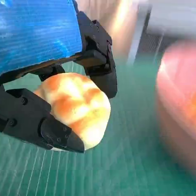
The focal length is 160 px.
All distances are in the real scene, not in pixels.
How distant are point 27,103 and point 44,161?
12.7 cm

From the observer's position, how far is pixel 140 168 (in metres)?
0.19

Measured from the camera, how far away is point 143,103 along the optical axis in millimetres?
268

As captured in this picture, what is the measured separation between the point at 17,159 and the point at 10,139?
0.105 feet

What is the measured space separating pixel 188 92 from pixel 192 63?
4.0cm

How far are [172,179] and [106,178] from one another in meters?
0.07

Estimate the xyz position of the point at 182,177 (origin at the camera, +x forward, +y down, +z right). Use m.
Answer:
(0.186, 0.090, 0.095)

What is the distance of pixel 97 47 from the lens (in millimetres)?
111

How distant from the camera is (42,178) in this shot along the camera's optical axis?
0.553 ft

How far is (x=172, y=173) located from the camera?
0.19 metres

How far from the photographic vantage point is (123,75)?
12.70 inches

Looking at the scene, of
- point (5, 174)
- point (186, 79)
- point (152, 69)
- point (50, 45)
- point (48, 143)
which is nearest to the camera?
point (50, 45)

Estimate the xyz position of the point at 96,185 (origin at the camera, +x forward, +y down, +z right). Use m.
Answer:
(0.169, 0.094, -0.001)

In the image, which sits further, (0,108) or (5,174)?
(5,174)

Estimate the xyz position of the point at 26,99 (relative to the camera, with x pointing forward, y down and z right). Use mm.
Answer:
(80, 1, -37)

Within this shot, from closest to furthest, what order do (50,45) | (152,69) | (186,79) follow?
(50,45) → (186,79) → (152,69)

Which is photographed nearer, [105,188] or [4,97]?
[4,97]

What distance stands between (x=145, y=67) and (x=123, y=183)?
24.6cm

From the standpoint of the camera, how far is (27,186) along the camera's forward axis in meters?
0.16

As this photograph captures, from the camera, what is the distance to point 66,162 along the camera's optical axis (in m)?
0.18

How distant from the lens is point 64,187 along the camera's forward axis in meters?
0.17
